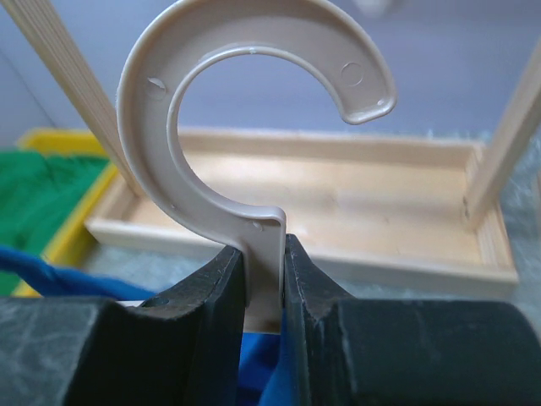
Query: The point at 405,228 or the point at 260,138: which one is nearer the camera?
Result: Pretty sure it's the point at 405,228.
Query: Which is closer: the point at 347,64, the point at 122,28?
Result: The point at 347,64.
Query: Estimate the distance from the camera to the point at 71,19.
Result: Looks like 22.9 inches.
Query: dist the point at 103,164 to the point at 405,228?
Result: I get 20.7 inches.
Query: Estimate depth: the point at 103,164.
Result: Around 23.7 inches.
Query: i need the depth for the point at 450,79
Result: That's 21.1 inches.
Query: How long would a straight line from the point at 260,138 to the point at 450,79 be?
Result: That's roughly 12.9 inches.
